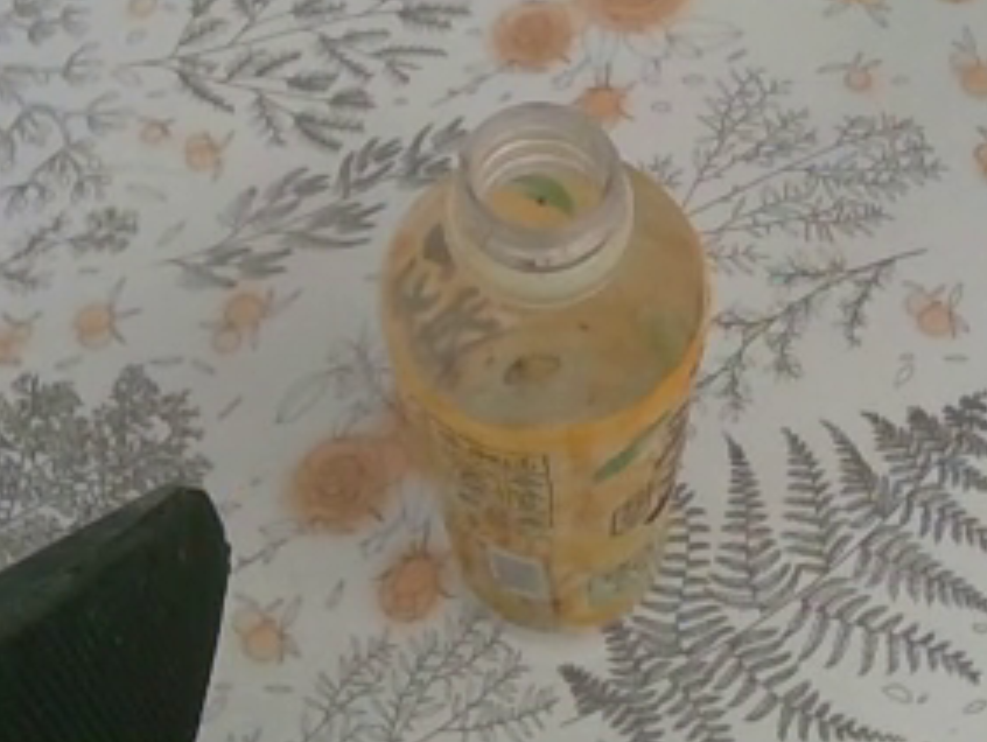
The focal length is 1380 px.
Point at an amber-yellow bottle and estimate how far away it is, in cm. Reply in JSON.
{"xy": [544, 271], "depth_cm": 22.2}
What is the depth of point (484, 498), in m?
0.286
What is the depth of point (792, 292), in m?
0.444
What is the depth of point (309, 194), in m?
0.456
